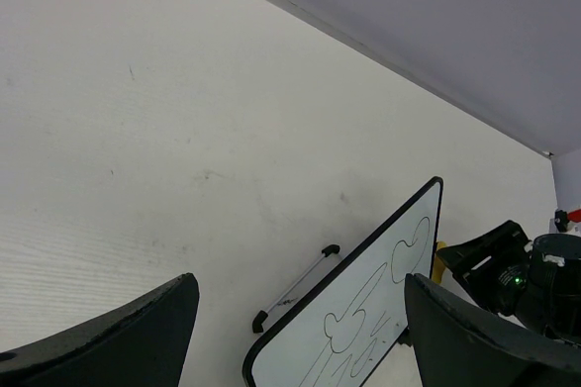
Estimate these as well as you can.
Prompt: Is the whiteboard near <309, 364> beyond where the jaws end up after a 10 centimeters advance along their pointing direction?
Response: No

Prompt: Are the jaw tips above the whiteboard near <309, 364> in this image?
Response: Yes

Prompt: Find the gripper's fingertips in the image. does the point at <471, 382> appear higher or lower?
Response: Lower

